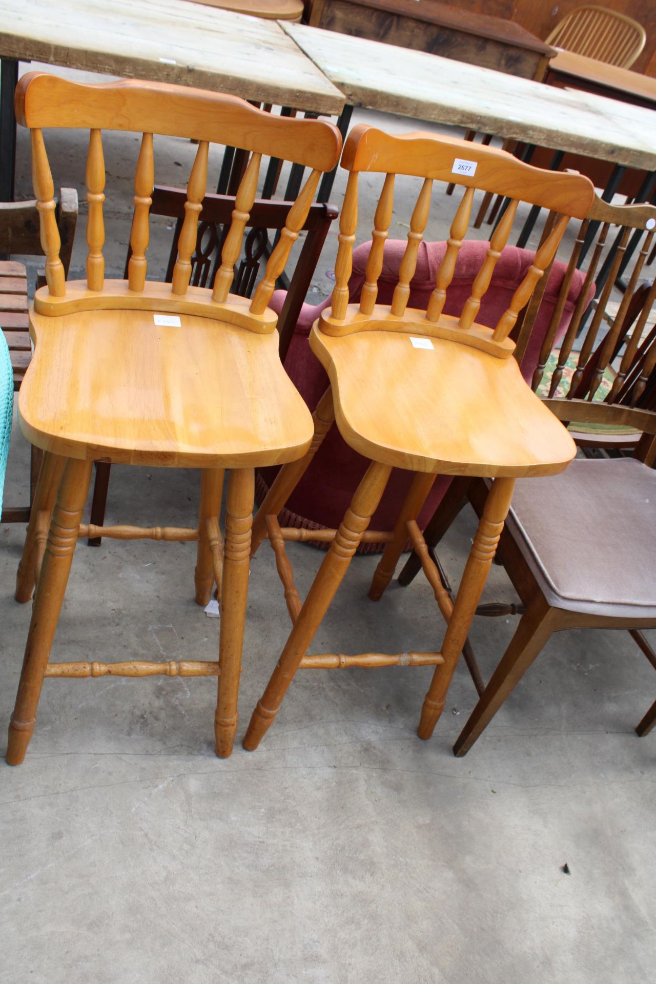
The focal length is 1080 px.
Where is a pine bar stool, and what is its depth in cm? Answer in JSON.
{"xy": [155, 368], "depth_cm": 140.7}
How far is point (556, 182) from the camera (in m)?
1.55
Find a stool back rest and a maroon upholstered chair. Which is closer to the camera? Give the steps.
Stool back rest: at (166, 122), depth ≈ 139.5 cm
Maroon upholstered chair: at (313, 378), depth ≈ 183.4 cm
Compare the depths: 139.5 < 183.4
Answer: stool back rest
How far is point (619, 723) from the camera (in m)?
1.91
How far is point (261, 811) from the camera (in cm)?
161.2
